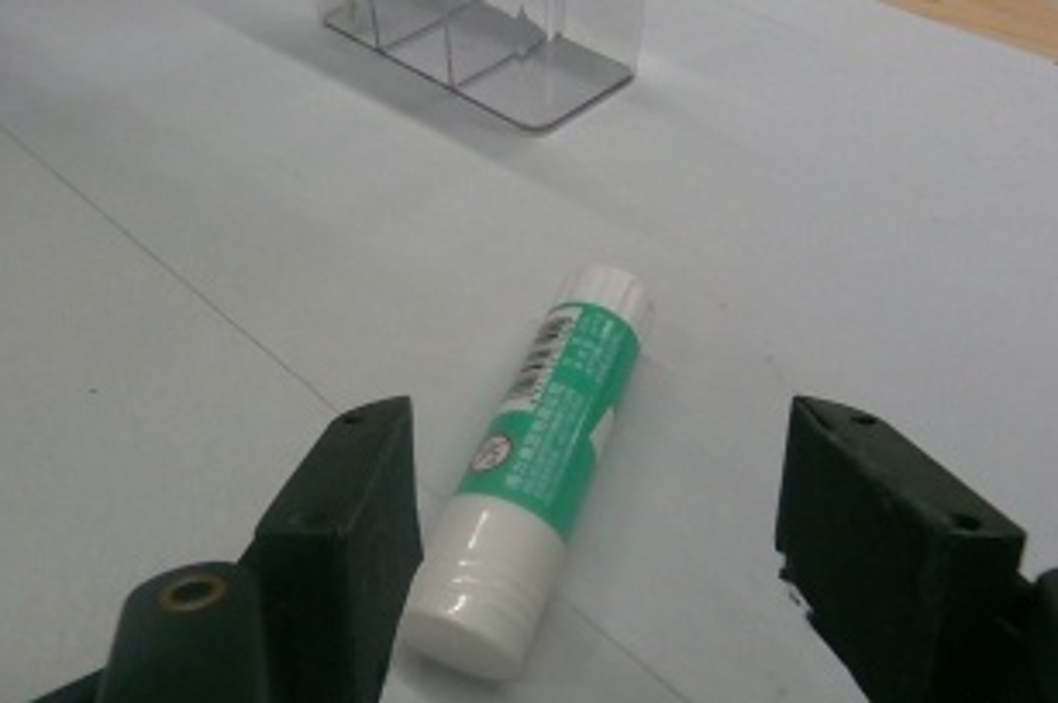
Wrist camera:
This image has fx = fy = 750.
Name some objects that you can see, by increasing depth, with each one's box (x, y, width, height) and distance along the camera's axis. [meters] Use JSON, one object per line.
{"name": "green white glue stick", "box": [400, 265, 251, 414], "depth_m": 0.135}
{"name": "clear plastic organizer", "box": [317, 0, 327, 131], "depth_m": 0.249}

